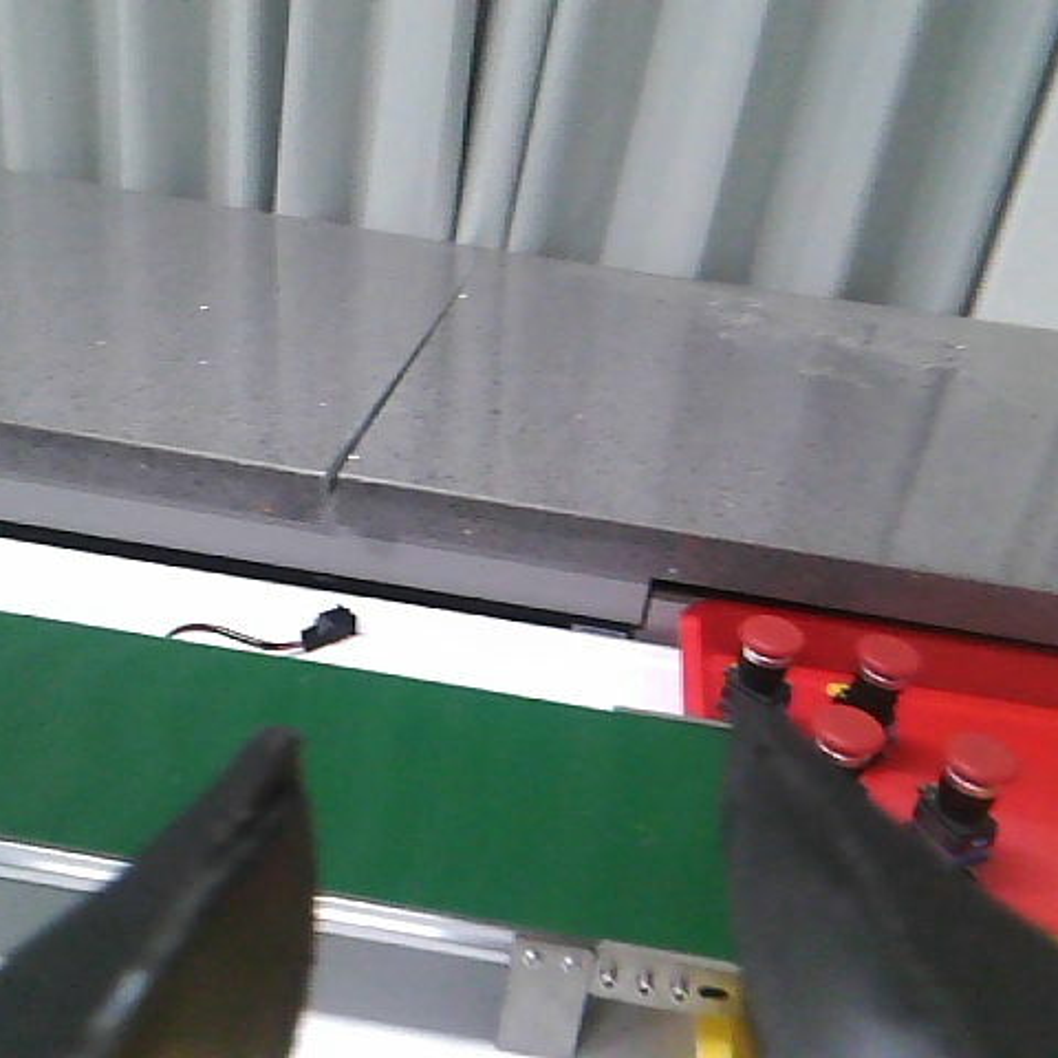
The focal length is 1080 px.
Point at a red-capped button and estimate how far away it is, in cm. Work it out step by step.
Location: (772, 640)
Opposite edges: (739, 641), (803, 641)
Size in the image = 803 - 739 = 64 px
Physical size: about 3.7 cm
Depth = focal length * physical size / size in the image = 1080 * 3.7 / 64 = 62.4 cm
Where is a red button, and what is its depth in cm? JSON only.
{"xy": [887, 660], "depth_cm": 61.6}
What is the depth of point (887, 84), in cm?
117.0
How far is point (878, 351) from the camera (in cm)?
107.1
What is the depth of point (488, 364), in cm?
92.4
